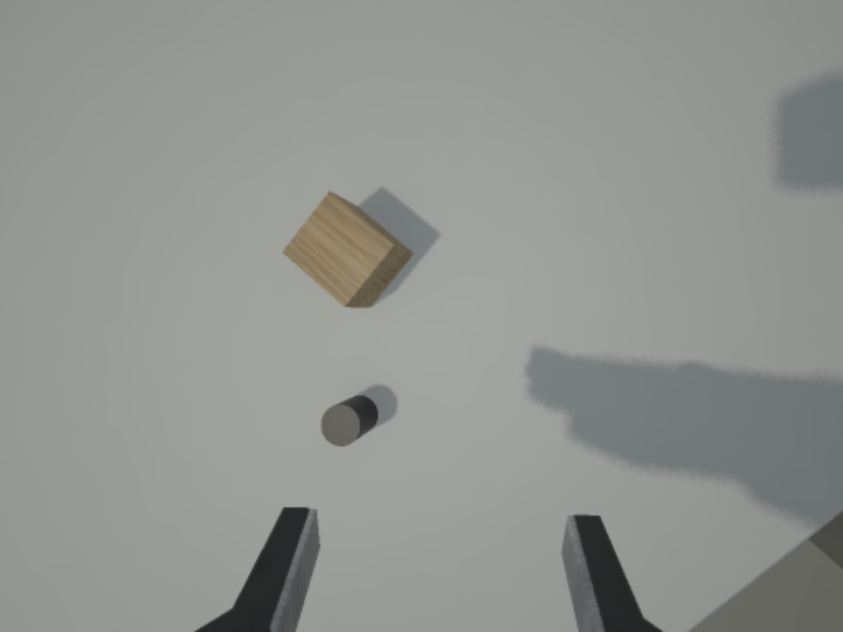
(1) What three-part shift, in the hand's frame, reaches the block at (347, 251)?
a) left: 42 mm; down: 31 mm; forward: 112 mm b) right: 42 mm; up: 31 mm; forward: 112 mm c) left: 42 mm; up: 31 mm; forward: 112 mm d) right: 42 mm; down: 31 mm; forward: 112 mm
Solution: c)
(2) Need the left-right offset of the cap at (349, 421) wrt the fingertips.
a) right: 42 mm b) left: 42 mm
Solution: b)
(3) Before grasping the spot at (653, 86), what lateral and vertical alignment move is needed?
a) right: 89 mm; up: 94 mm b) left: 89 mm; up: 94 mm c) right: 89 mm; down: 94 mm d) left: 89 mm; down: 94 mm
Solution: a)
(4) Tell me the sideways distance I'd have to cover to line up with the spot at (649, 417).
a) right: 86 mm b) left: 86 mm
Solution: a)
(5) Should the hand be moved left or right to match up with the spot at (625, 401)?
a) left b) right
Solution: b)
